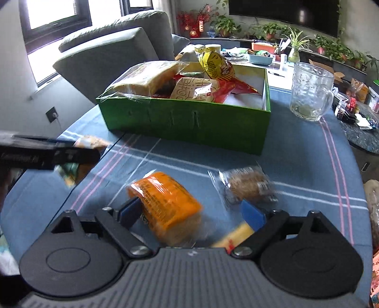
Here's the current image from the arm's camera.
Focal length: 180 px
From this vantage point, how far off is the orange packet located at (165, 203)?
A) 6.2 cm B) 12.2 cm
B
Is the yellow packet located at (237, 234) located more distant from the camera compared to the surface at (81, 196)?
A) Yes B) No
B
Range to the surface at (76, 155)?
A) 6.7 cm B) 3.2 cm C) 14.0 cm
C
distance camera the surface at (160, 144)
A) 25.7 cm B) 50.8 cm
A
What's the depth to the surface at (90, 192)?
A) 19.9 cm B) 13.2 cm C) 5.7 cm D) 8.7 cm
A
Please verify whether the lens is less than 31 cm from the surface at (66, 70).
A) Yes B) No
B
